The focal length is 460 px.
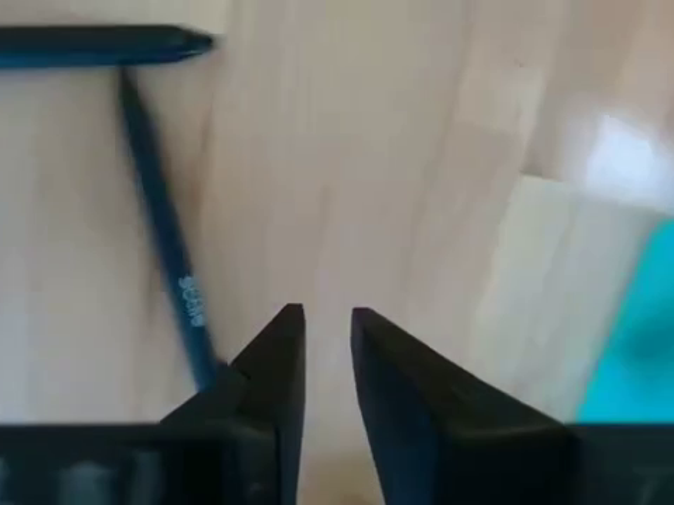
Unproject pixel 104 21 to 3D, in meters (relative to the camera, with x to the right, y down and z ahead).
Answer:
(-0.066, -0.065, 0.121)

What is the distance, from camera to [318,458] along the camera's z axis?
0.208 meters

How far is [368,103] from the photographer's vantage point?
6.45 inches

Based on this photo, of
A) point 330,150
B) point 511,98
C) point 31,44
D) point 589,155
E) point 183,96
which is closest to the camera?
point 31,44

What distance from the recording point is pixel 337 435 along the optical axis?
20.9cm

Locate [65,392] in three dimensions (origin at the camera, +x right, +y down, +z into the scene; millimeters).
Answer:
(-94, 48, 148)

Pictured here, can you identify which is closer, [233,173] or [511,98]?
[233,173]

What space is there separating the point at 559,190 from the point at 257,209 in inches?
5.71

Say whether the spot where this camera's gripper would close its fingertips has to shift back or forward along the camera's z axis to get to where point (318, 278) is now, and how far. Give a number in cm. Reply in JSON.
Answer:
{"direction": "forward", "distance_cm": 6.8}

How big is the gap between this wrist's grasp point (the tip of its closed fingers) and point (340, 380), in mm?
97

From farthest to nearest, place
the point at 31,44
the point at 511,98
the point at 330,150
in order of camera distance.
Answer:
the point at 511,98, the point at 330,150, the point at 31,44

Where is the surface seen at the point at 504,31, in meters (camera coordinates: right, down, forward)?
(0.064, -0.085, 0.180)

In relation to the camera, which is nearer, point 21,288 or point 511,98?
point 21,288

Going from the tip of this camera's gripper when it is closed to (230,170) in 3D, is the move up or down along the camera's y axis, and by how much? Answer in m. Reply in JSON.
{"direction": "up", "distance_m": 0.045}

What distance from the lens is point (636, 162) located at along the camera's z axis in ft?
0.777

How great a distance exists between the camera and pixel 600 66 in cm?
20.7

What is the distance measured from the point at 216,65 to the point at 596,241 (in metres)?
0.206

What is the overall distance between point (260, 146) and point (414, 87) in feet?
0.206

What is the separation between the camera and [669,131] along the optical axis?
9.44 inches

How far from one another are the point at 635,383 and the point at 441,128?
0.222m

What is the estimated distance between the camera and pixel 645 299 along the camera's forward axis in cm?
27.8

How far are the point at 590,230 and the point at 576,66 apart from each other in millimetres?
82

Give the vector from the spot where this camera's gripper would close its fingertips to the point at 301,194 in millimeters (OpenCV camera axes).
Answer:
(-13, -39, 53)

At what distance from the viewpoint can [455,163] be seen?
0.189 metres

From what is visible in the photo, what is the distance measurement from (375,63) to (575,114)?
0.103 m

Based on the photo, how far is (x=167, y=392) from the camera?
0.539 ft
